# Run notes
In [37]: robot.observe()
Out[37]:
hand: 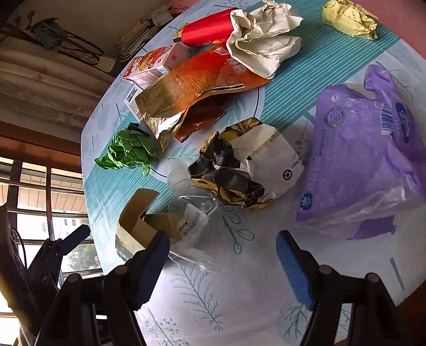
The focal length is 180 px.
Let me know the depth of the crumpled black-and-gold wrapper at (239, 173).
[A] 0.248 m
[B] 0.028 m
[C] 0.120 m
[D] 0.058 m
[C]
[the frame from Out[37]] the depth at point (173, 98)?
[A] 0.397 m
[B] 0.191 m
[B]
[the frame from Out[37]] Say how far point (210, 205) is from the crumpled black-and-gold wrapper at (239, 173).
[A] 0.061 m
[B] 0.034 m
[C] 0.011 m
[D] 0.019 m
[A]
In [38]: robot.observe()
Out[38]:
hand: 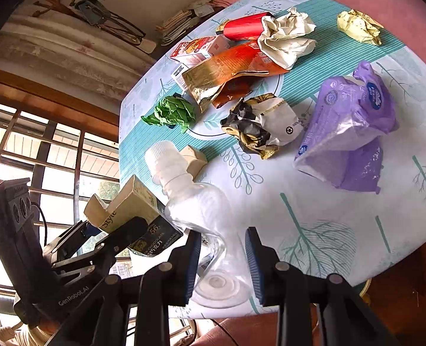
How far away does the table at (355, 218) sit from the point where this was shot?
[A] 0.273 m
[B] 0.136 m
[B]
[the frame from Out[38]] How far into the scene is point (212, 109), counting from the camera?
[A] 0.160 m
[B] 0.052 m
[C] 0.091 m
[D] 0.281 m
[D]
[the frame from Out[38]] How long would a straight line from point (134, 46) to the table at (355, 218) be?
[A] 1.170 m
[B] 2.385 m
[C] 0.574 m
[A]
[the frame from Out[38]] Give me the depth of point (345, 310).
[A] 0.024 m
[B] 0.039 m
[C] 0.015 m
[B]
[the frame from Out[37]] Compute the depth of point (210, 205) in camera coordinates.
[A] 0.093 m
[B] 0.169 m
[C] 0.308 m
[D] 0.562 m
[B]
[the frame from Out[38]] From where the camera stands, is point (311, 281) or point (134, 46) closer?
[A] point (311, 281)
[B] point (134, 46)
[A]
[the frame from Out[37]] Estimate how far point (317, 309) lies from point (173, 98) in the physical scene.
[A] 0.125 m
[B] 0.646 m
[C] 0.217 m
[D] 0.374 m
[C]
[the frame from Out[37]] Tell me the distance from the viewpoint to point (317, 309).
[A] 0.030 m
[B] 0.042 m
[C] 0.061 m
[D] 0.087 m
[B]
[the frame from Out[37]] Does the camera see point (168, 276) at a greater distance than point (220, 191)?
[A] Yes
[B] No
[A]
